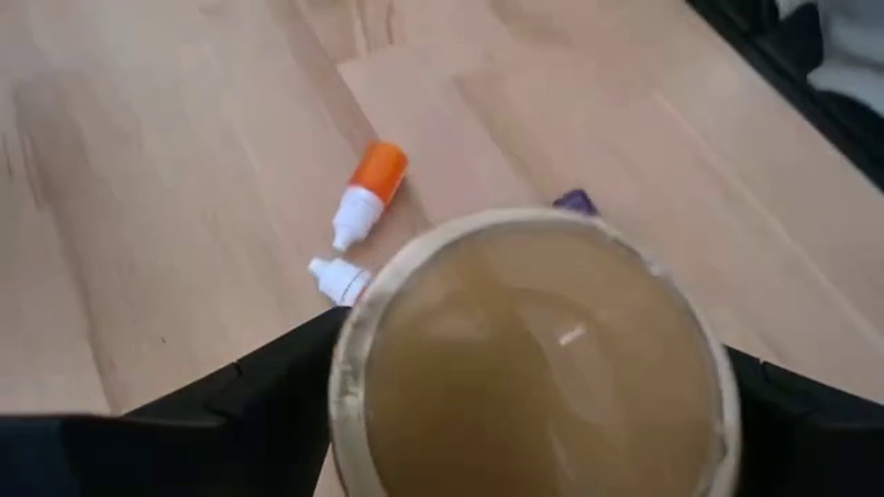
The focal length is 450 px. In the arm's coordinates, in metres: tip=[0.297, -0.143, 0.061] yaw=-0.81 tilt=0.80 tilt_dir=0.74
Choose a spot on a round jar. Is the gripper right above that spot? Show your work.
Round jar: at (532, 365)
Going straight down, the gripper lands at: (487, 330)
Error right in the image ≈ 0.003 m
Error up in the image ≈ -0.016 m
Image right, in the arm's axes = (cos(yaw), sin(yaw)) = (cos(-0.81), sin(-0.81)) = (0.689, -0.724)
Image up, in the arm's axes = (-sin(yaw), cos(yaw)) = (0.724, 0.689)
Move = error right × image right + error up × image up = 0.003 × (0.689, -0.724) + (-0.016) × (0.724, 0.689) = (-0.010, -0.013) m
New position = tip + move = (0.297, -0.143) + (-0.010, -0.013) = (0.287, -0.156) m
Distance to move = √((-0.010)² + (-0.013)²) = 0.016 m
Lined up (within 0.02 m)? 0.016 < 0.02, so yes
